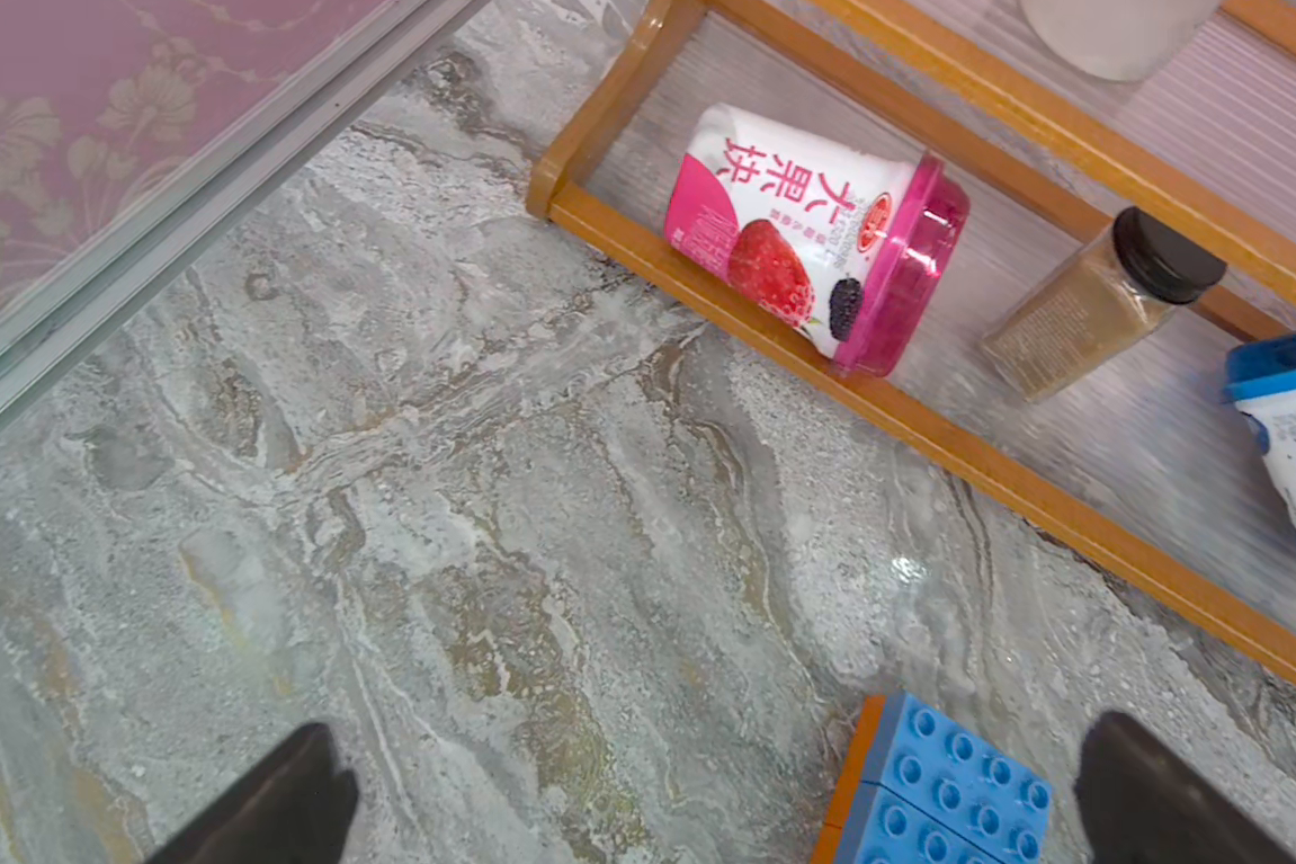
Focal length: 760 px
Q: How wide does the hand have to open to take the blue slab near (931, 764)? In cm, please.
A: 3.2 centimetres or so.
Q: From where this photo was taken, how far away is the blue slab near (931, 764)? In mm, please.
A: 275 millimetres.
